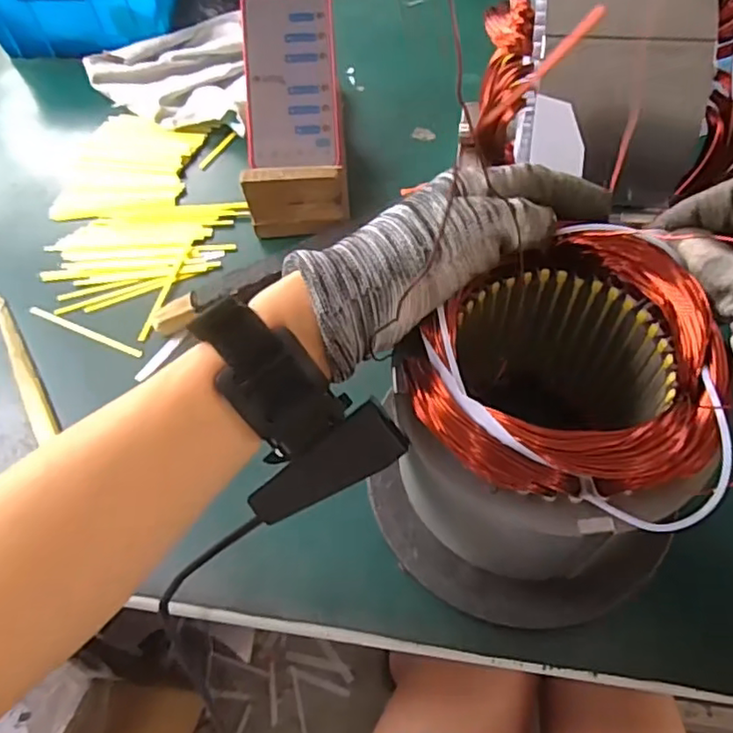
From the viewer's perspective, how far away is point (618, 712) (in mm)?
546

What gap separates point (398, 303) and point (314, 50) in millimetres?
382

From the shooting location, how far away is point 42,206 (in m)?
0.574

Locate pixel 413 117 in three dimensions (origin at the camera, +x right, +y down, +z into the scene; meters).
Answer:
(0.047, -0.250, 0.598)

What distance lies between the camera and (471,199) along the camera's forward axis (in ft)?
0.829

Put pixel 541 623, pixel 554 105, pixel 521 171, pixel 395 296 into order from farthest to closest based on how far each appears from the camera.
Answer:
pixel 541 623
pixel 554 105
pixel 521 171
pixel 395 296

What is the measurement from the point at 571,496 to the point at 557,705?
0.405 m

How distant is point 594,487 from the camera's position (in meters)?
0.260

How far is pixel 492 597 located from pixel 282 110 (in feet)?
1.408

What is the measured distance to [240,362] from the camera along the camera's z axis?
0.239 meters

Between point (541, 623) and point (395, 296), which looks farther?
point (541, 623)

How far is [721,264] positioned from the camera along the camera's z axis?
0.262m

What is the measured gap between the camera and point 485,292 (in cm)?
31.3

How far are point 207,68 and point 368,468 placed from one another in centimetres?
54.7

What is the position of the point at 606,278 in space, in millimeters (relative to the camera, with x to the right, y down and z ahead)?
(122, -45, 305)

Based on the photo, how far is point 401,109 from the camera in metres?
0.608

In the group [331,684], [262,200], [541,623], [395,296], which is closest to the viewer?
[395,296]

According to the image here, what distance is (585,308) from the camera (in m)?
0.326

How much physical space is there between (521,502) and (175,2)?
2.404 ft

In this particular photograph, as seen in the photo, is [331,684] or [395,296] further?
[331,684]

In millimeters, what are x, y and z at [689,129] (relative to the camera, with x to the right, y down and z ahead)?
(203, -149, 368)

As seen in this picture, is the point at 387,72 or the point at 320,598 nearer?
the point at 320,598

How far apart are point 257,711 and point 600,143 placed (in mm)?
966
